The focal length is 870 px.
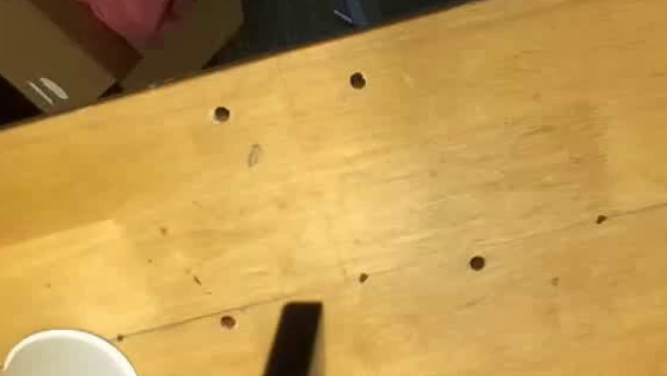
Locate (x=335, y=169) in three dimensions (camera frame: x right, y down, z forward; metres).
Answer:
(0.002, -0.010, 0.505)

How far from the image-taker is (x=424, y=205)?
1.670ft

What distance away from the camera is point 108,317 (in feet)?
1.797

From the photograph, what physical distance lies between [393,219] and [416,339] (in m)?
0.082

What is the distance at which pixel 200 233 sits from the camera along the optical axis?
0.525 metres

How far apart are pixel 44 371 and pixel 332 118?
22.7 cm

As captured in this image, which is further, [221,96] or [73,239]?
[73,239]

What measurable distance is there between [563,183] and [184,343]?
0.834 ft

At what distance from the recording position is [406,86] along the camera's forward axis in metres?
0.487

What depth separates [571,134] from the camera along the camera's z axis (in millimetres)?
488

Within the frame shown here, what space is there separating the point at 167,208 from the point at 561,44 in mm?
247

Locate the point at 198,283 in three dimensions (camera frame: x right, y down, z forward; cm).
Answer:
(-8.2, 5.9, 53.6)

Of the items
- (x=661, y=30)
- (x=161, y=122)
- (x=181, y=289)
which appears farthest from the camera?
(x=181, y=289)

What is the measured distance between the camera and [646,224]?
1.646ft

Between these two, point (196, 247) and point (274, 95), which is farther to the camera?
point (196, 247)

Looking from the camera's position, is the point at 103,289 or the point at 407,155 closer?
the point at 407,155

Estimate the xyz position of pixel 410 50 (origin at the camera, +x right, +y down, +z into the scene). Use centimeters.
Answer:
(4.3, -7.6, 48.0)

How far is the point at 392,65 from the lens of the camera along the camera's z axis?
0.483 metres

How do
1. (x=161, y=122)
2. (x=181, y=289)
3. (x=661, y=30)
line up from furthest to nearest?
(x=181, y=289) → (x=161, y=122) → (x=661, y=30)

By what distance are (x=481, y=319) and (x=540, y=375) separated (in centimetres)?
5.5

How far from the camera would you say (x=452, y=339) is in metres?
0.536

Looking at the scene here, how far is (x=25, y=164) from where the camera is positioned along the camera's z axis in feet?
1.703

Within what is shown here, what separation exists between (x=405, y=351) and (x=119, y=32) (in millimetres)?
959
